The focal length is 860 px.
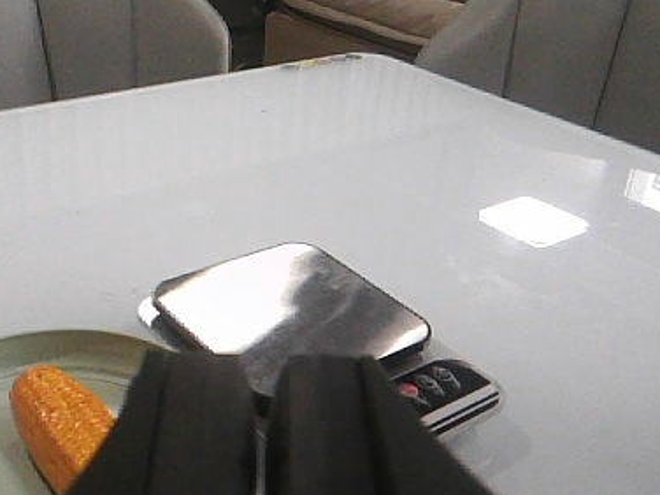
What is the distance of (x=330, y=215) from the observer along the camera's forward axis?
2.478 feet

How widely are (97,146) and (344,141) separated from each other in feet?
0.845

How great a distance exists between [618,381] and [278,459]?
1.735ft

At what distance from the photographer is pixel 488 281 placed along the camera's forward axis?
0.678 meters

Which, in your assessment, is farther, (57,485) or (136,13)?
(136,13)

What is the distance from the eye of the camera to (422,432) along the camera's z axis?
3.66 inches

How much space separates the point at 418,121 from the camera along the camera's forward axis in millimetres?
984

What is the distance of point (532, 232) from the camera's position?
2.495 feet

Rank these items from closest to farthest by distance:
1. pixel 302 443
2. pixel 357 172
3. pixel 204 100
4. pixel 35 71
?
pixel 302 443, pixel 357 172, pixel 204 100, pixel 35 71

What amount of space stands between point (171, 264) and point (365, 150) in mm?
311

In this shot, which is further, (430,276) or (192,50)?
(192,50)

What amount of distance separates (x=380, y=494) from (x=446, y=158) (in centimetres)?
82.2

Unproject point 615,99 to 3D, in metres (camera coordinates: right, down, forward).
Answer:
(0.383, -0.201, 1.194)

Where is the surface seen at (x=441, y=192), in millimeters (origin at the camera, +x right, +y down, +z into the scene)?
(104, -52, 817)

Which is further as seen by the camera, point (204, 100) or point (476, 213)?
point (204, 100)

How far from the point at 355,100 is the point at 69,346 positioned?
59.3 centimetres

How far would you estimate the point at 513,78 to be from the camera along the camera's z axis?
1249 mm

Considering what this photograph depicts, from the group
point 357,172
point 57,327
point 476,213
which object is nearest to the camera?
point 57,327

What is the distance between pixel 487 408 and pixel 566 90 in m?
0.815

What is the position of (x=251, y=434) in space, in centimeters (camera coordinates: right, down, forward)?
(-0.9, 2.1, 9.5)

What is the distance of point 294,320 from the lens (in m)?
0.537

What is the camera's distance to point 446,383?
0.520m

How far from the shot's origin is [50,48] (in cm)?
122.2
